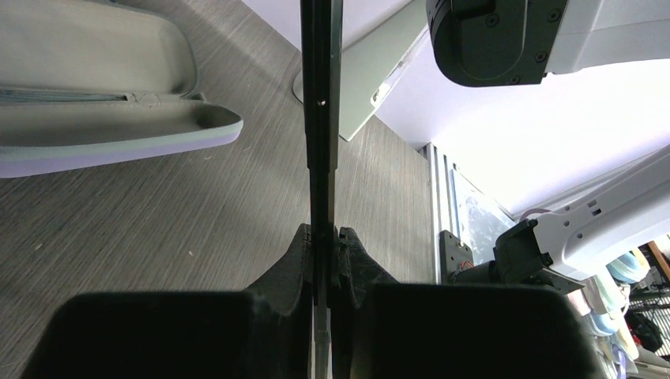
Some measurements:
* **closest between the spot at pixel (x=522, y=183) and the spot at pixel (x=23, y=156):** the spot at pixel (x=23, y=156)
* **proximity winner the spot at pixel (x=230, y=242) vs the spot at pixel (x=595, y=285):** the spot at pixel (x=230, y=242)
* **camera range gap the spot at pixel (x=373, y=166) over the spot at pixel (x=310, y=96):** 41.3 cm
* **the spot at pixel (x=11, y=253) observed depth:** 19.6 cm
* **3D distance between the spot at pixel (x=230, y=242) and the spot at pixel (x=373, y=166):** 26.2 cm
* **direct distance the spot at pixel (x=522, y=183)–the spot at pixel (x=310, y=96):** 73.5 cm
